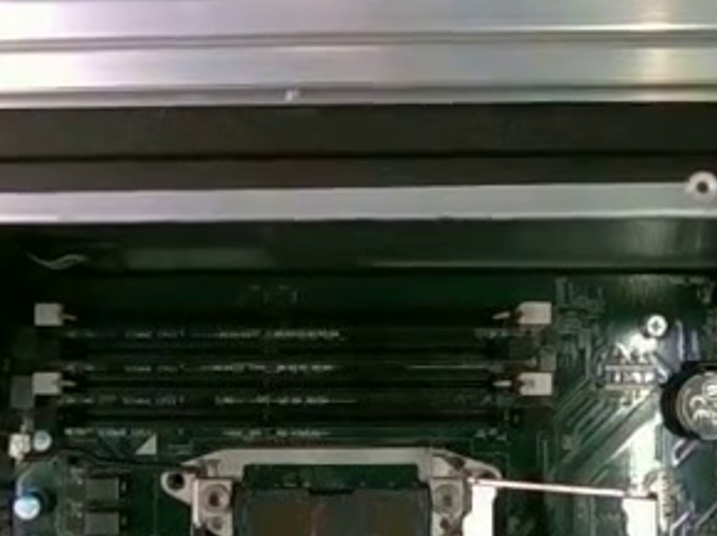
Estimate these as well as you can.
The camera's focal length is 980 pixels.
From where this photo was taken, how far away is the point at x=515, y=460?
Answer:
29.8 cm.
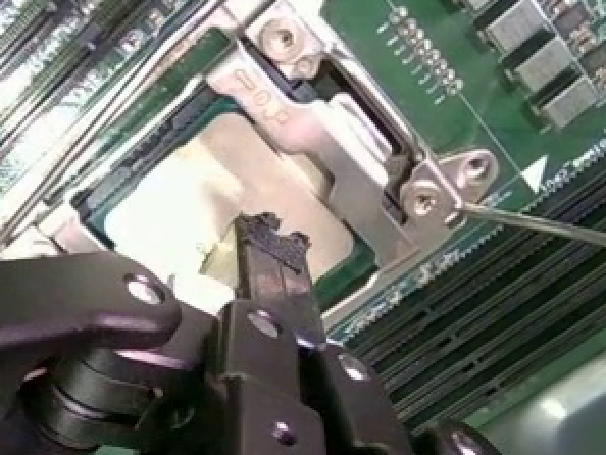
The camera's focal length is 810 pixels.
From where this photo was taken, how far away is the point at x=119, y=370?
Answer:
10.5 cm.
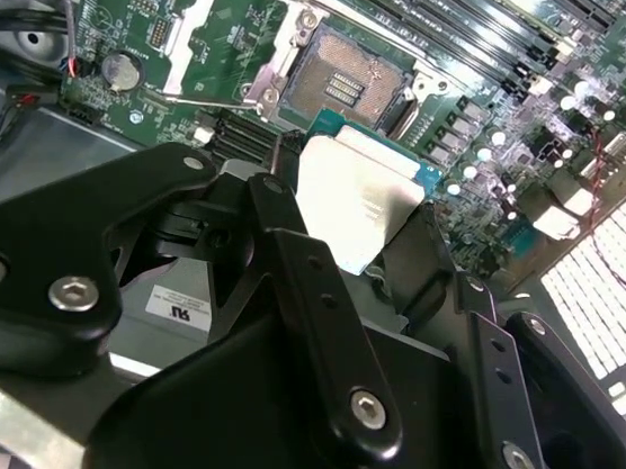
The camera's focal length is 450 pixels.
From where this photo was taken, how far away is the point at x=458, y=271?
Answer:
12.4 cm.
